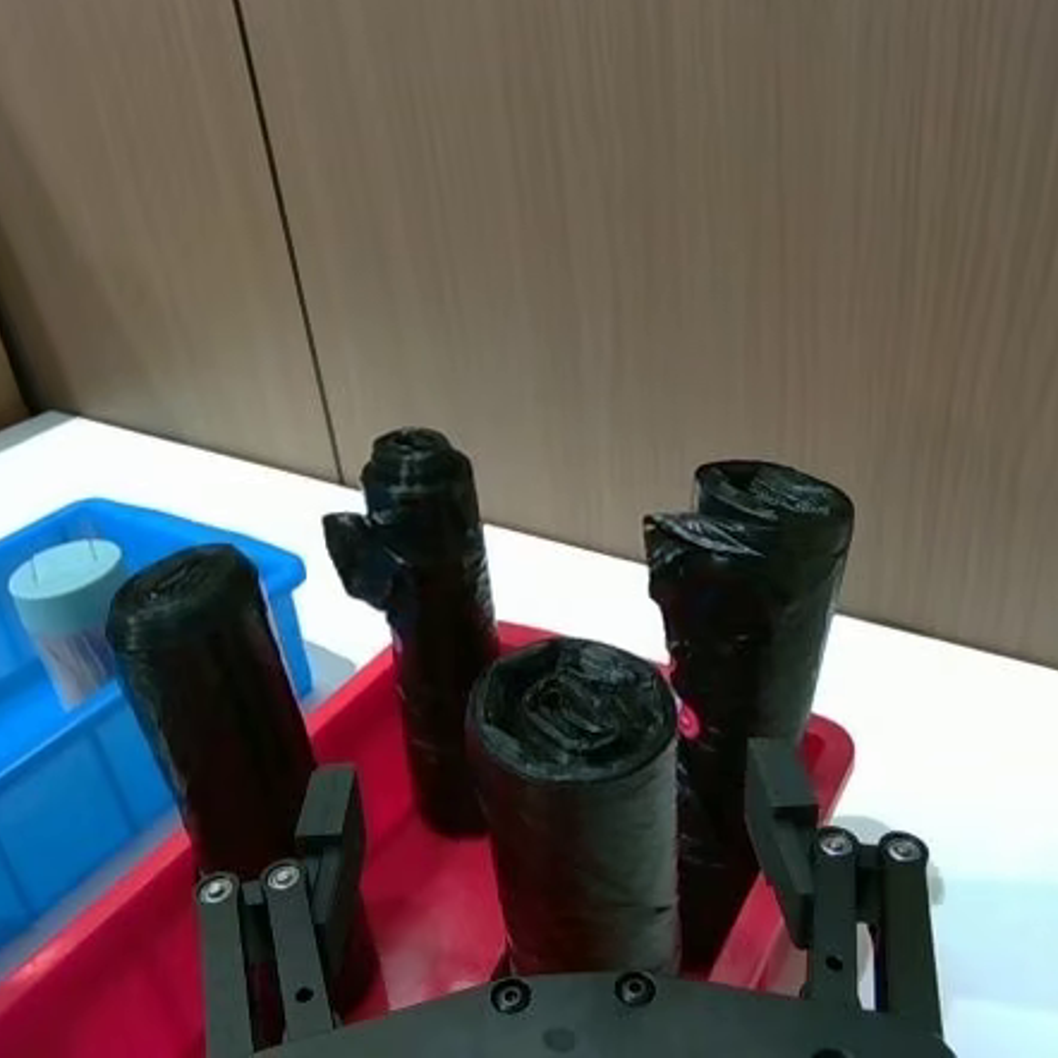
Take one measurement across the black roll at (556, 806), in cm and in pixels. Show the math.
Physical span: about 3.9 cm
Edges: (483, 808), (672, 804)
Span in pixels = sqrt((672 - 483)^2 + (808 - 804)^2) = 189 px
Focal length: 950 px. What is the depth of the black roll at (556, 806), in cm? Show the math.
Depth = focal length * physical span / span in pixels = 950 * 3.9 / 189 = 19.6 cm
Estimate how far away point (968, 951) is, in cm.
31.3
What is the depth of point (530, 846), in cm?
19.0
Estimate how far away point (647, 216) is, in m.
0.451
